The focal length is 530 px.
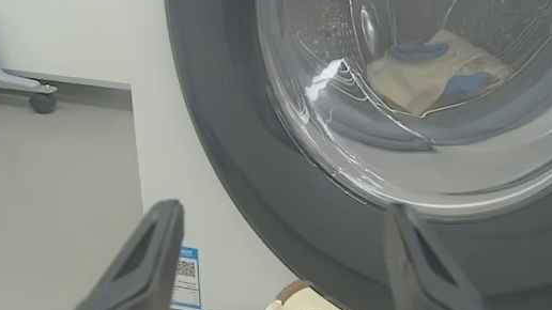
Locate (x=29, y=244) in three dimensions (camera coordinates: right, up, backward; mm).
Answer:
(-410, -149, -873)

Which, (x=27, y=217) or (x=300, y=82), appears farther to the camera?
(x=27, y=217)

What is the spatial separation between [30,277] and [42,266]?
26 millimetres

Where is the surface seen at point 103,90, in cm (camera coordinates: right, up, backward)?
(-45.5, 17.1, -137.4)

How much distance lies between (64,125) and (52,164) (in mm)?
197

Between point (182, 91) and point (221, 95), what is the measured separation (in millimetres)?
42

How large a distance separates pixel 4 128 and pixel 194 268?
2.684 feet

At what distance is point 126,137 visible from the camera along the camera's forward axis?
4.033ft

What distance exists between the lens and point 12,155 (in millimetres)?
1131

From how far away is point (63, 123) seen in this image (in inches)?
50.46

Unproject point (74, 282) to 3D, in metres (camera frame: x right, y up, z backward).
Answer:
(-0.305, -0.194, -0.797)

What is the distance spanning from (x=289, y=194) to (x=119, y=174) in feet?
2.131

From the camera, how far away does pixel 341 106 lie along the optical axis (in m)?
0.541

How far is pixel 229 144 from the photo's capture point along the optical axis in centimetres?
53.0

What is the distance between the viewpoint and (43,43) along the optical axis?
4.033 feet

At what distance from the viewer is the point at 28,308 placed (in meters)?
0.750

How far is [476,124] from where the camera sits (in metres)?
0.513

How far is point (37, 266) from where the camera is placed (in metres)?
0.827

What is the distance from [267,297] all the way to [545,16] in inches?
17.65
